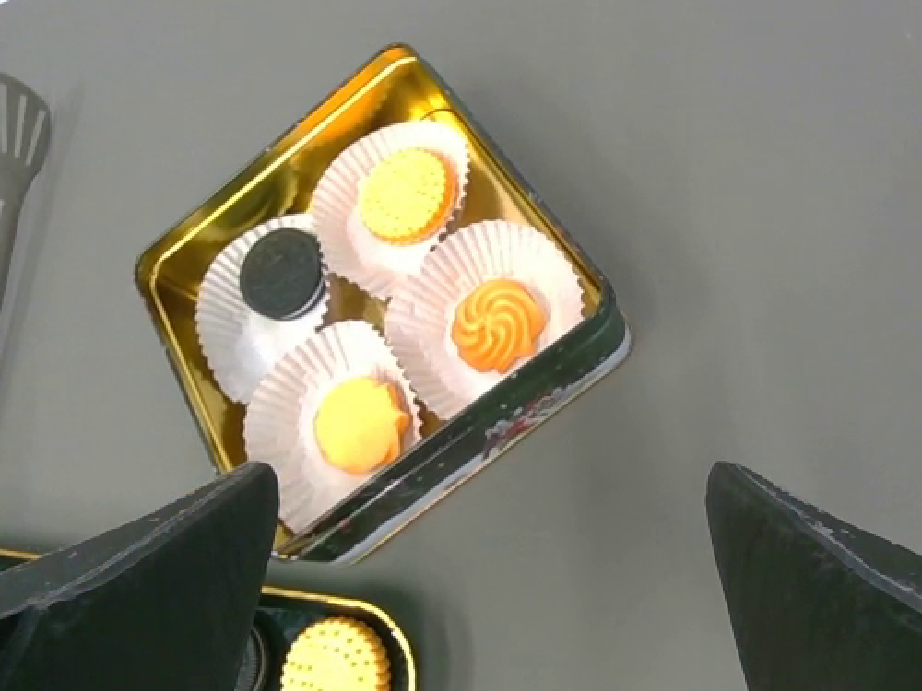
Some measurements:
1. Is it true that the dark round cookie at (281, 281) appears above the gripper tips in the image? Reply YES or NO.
YES.
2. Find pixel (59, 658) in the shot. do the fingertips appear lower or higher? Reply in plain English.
The fingertips are higher in the shot.
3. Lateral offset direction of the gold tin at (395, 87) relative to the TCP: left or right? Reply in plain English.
The answer is left.
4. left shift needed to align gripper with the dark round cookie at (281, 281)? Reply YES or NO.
YES
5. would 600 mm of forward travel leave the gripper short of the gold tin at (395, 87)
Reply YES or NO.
NO
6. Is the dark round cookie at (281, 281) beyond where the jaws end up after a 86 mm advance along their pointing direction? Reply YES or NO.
YES
